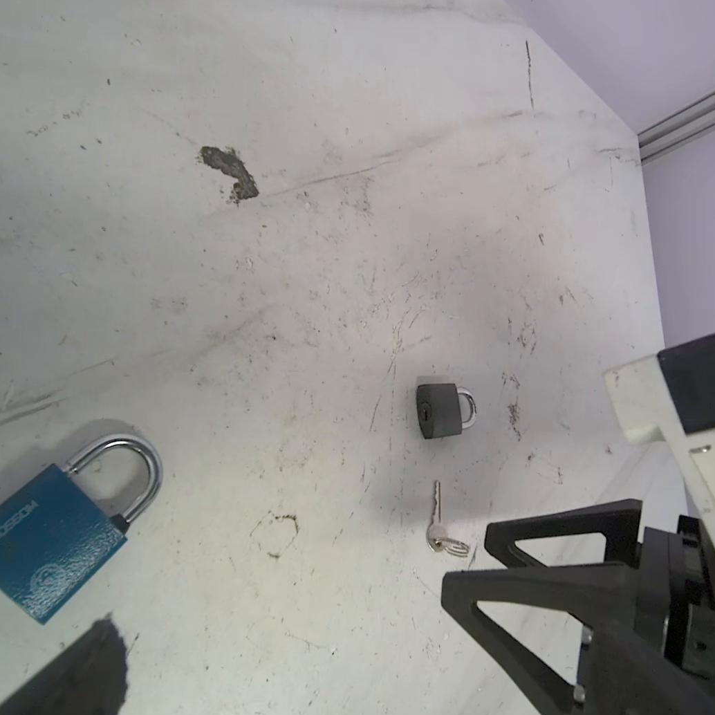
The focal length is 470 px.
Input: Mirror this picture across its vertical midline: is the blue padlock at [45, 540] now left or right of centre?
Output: right
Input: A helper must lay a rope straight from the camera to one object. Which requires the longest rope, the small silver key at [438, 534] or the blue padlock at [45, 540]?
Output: the small silver key
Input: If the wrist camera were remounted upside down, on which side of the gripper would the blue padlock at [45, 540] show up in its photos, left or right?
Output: right
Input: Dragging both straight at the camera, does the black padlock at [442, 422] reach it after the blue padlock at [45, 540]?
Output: yes
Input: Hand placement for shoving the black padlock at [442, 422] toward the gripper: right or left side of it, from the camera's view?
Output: right
